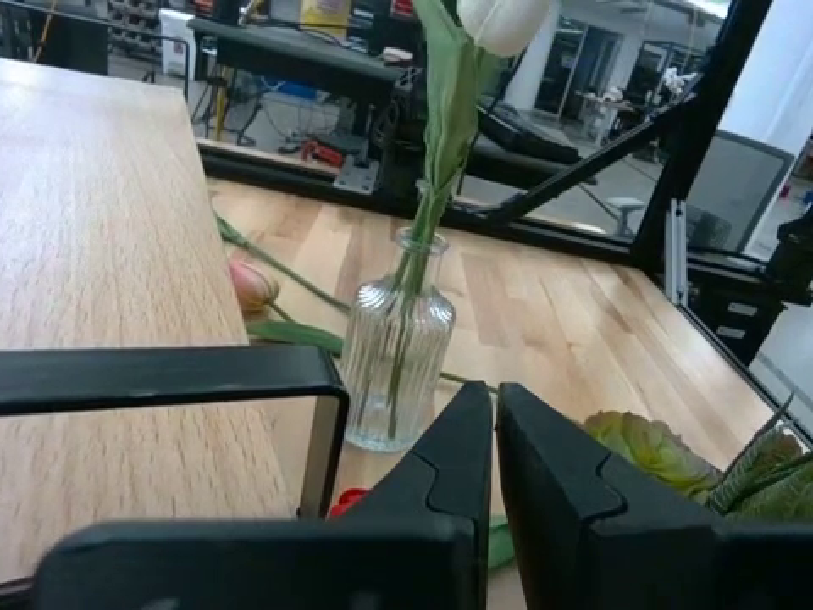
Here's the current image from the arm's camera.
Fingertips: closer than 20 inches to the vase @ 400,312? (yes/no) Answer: Yes
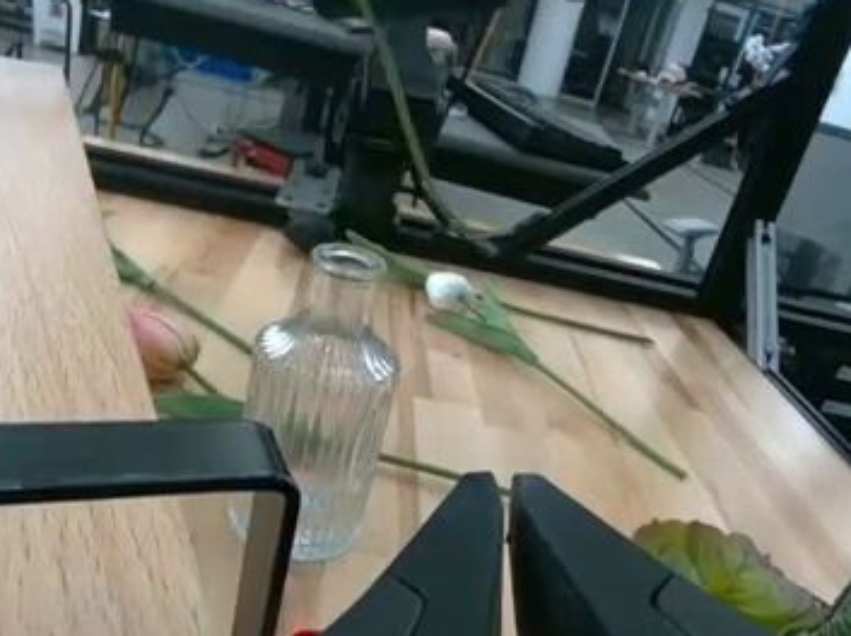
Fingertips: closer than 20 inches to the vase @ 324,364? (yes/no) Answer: Yes
